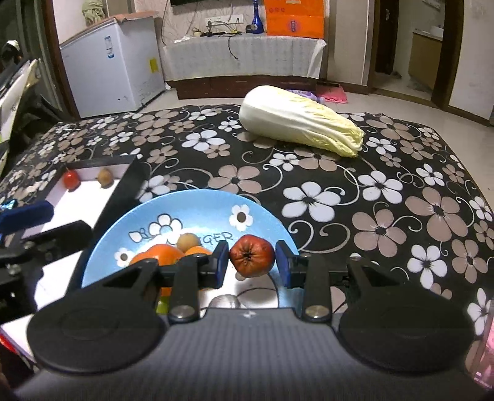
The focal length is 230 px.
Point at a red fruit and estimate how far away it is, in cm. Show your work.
Pixel: (251, 255)
Edges: (237, 241), (268, 271)
Size in the image = √((268 - 237)² + (271 - 241)²) = 43 px
Actual size ≈ 2.7 cm
Depth = focal length · actual size / size in the image = 230 · 2.7 / 43 = 14.4 cm
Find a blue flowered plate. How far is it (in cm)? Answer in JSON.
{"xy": [208, 213], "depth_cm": 24.6}
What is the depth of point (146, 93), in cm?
177.8
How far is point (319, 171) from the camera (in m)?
0.315
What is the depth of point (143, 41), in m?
1.525
